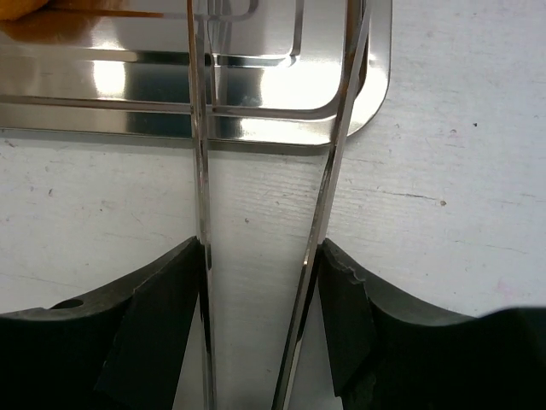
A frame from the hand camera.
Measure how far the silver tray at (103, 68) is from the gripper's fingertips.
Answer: I'd put it at 117 millimeters.
